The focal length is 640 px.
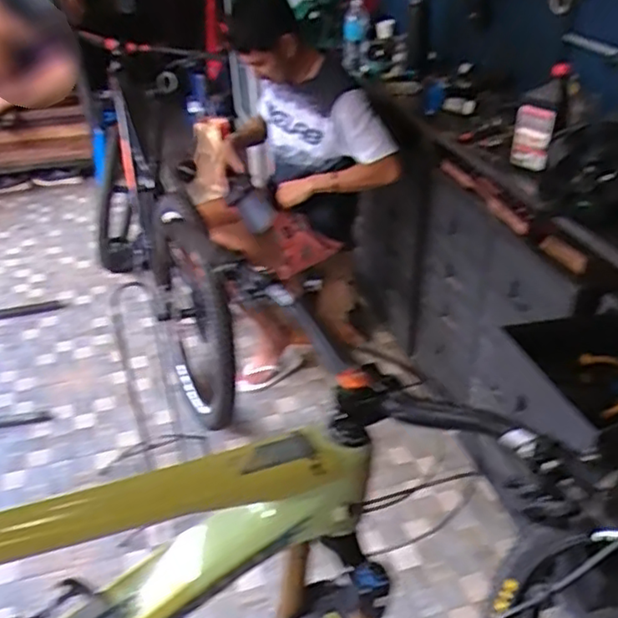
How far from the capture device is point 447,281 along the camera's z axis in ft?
6.24

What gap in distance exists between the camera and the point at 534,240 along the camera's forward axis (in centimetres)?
145.4

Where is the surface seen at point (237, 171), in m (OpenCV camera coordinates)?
(-0.230, -0.443, 2.056)

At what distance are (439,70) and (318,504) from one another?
192.1cm

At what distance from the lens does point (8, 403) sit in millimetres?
2118

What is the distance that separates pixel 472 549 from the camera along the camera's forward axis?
166.8 centimetres

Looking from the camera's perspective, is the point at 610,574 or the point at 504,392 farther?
the point at 504,392

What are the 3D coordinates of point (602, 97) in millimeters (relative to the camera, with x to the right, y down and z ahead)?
(732, -528, 1592)

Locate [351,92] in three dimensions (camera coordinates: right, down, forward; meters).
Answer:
(0.119, -0.609, 1.794)

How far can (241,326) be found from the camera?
2.29 metres

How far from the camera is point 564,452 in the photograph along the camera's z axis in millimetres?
536

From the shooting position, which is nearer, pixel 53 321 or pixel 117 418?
pixel 117 418

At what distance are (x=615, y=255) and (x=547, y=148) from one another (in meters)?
0.37

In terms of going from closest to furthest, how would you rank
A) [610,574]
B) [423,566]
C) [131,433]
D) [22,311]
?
[610,574]
[423,566]
[131,433]
[22,311]

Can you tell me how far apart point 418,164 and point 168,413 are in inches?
43.60

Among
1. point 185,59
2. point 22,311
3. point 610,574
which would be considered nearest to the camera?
point 610,574

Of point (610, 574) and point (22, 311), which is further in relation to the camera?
point (22, 311)

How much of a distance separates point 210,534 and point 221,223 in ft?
4.69

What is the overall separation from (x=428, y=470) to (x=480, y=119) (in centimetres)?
103.2

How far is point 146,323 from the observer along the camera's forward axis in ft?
7.90

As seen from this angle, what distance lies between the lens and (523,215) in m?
1.48

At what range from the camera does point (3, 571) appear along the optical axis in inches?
61.10

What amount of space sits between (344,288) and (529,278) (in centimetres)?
92.7
